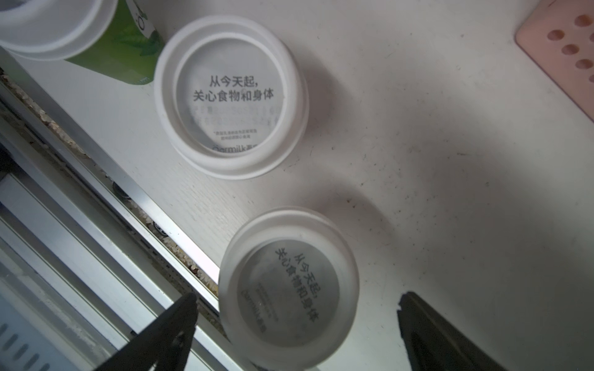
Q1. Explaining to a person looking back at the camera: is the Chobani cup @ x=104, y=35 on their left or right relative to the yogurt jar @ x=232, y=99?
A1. Right.

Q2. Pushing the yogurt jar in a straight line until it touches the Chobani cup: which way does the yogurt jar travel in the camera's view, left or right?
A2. Left.

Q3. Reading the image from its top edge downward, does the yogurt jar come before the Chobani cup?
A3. No.

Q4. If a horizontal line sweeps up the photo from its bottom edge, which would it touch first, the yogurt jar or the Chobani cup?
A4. The yogurt jar.

